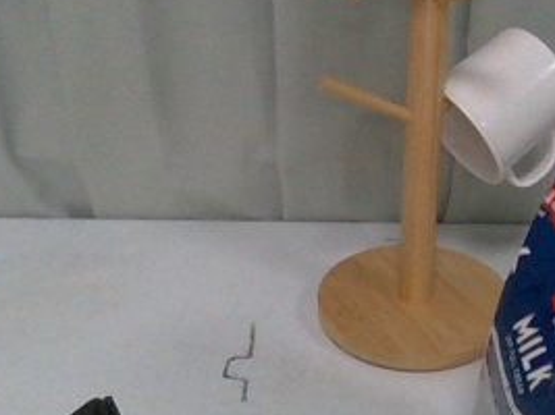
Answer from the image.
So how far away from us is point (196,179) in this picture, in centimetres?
Estimated at 63.1 centimetres.
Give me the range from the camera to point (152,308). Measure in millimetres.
Depth: 566 millimetres.
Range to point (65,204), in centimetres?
Estimated at 66.5 centimetres.
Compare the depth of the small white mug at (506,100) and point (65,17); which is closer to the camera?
the small white mug at (506,100)
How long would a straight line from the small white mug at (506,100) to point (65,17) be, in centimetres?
My estimate is 28.4 centimetres.
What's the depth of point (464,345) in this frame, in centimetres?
About 49.5 centimetres.
